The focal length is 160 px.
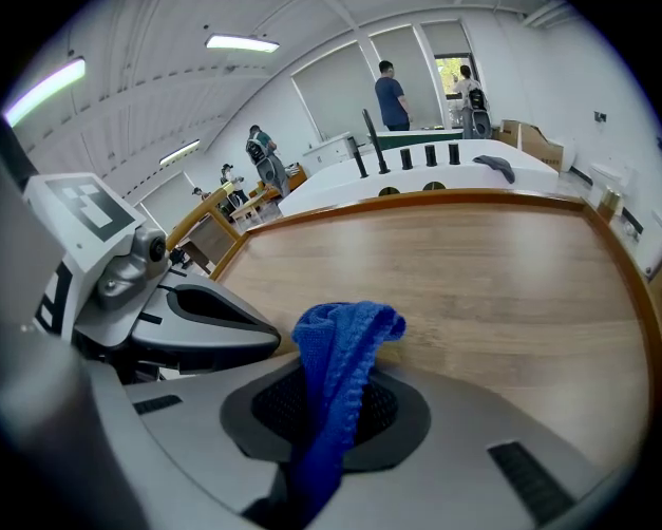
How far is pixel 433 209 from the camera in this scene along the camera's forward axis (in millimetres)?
173

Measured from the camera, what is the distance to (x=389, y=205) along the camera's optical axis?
0.206m

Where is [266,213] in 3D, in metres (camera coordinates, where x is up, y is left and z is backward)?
(1.193, 1.478, -3.482)

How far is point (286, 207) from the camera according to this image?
3.287 feet

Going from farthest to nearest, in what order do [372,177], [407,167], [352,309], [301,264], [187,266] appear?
[187,266]
[372,177]
[407,167]
[301,264]
[352,309]

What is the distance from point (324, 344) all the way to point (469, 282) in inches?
4.69

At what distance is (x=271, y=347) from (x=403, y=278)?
124 millimetres

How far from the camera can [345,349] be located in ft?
0.242

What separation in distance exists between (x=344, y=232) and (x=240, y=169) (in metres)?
5.669

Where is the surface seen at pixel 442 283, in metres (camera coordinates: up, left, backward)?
(-0.014, -0.090, -0.114)

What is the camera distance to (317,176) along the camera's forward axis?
1.224m

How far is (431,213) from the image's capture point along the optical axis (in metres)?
0.170

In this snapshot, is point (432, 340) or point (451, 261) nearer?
point (432, 340)

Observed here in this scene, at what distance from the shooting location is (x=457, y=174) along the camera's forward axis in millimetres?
509

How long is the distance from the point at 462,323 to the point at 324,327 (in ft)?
0.312

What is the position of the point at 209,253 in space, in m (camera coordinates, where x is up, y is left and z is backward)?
(0.149, 1.431, -1.629)

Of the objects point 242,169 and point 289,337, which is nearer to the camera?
point 289,337

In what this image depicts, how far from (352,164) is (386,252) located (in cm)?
118.1

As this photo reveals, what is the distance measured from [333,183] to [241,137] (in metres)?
4.647

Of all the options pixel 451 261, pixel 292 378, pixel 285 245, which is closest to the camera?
pixel 292 378

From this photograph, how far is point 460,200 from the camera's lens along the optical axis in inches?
6.17

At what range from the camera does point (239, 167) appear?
4136mm

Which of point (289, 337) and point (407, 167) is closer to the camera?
point (289, 337)
